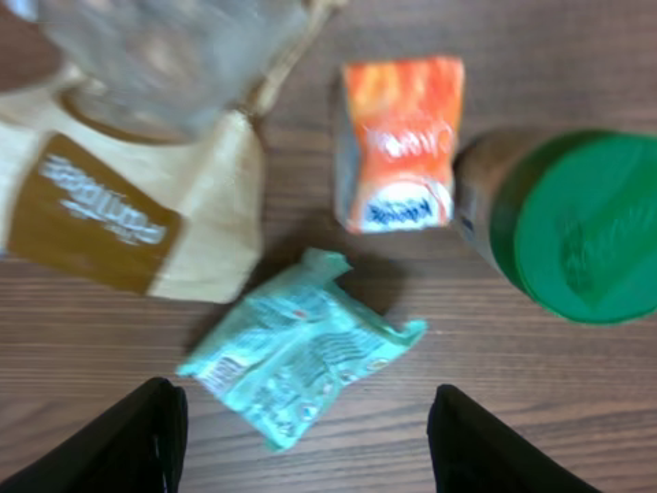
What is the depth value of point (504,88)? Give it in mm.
217 mm
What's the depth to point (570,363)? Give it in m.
0.260 m
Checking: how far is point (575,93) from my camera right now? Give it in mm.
218 mm
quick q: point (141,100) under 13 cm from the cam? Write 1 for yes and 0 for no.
0
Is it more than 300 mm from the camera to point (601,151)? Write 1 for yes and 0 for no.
0
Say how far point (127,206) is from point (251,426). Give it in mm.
161 mm
